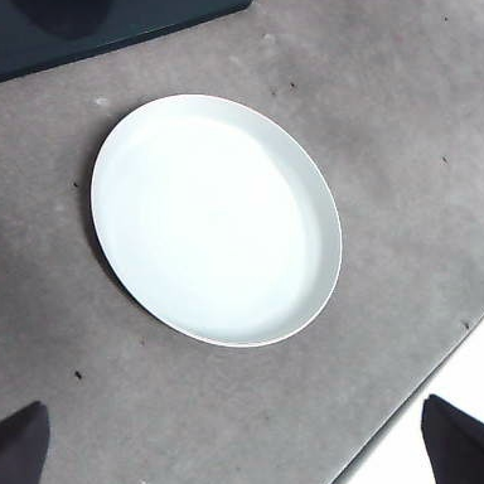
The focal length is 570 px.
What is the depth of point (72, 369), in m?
0.333
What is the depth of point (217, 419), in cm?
36.1
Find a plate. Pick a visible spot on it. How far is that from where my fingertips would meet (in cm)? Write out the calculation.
Where the fingertips would meet: pixel (242, 414), depth ~ 12.3 cm
Plate: pixel (216, 212), depth ~ 40.9 cm
Forward = object depth - fingertip depth = 40.9 - 12.3 = 28.6 cm
Right of the fingertips ~ -1.7 cm
Down from the fingertips ~ -7.6 cm
Distance = sqrt(forward**2 + right**2 + down**2) = sqrt(28.6**2 + (-1.7)**2 + (-7.6)**2) = 29.6 cm
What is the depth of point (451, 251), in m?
0.506
